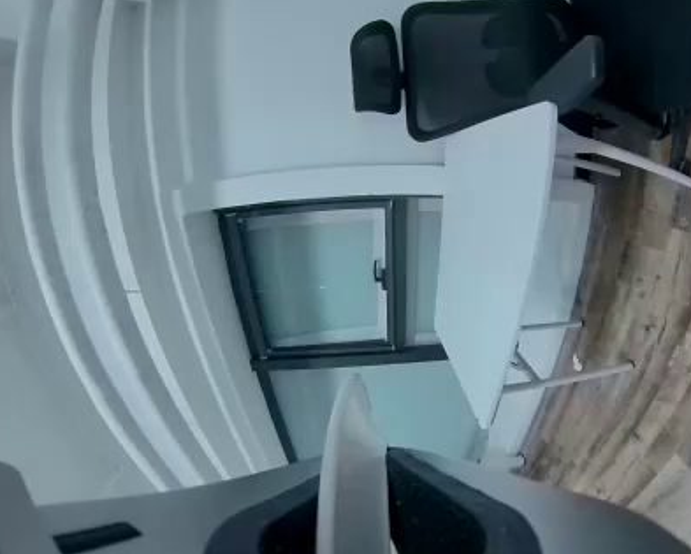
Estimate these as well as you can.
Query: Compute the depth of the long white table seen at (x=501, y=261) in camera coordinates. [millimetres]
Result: 540 mm
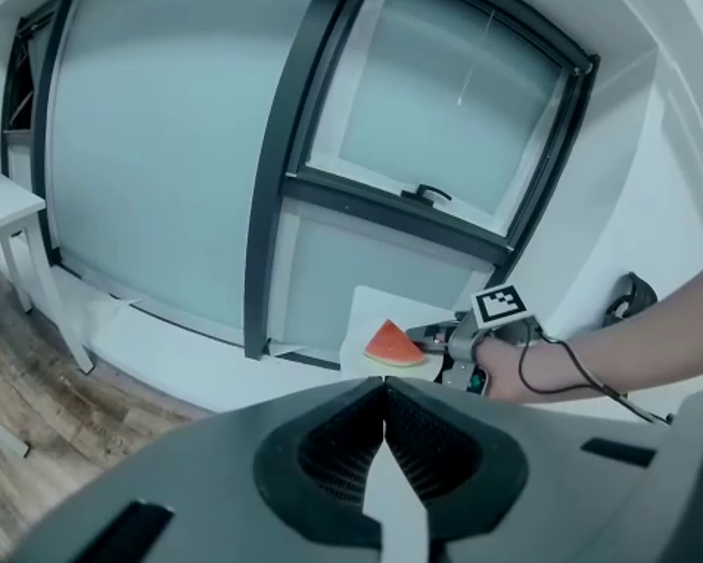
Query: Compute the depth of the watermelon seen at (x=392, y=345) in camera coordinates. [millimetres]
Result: 296 mm
